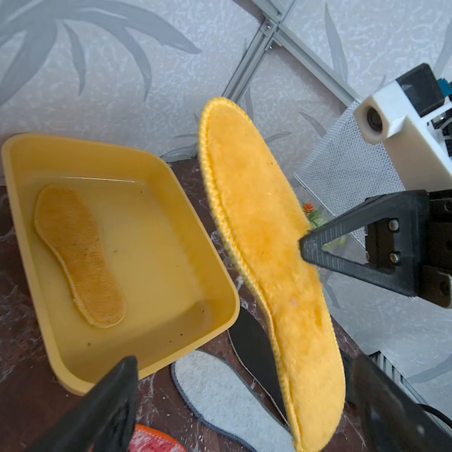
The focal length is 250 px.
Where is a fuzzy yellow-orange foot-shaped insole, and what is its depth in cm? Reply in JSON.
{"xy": [262, 223], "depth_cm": 16.3}
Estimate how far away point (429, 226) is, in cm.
16.9
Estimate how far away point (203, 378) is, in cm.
36.2
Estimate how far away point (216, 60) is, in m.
0.57
